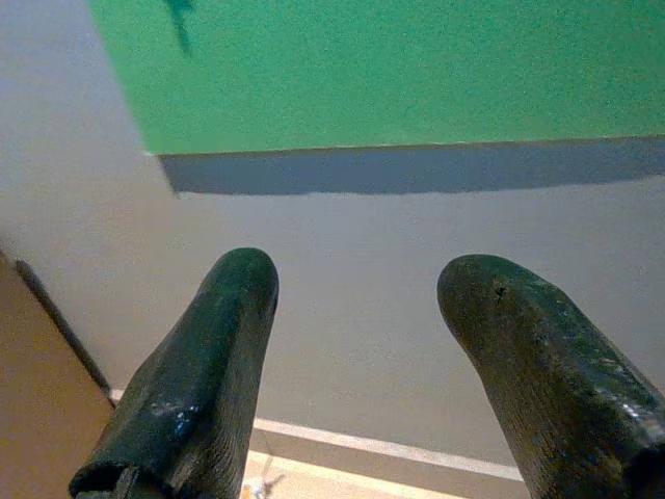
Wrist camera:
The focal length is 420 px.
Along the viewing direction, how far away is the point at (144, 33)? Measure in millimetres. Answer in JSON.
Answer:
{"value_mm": 379}
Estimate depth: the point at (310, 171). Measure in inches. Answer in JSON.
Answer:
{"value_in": 16.8}
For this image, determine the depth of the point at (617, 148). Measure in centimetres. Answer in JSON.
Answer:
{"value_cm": 32.9}
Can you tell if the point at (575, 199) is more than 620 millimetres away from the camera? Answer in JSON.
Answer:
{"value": false}
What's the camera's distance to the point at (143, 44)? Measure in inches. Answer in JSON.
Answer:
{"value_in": 15.1}
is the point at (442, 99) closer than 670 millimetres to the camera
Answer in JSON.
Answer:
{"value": true}
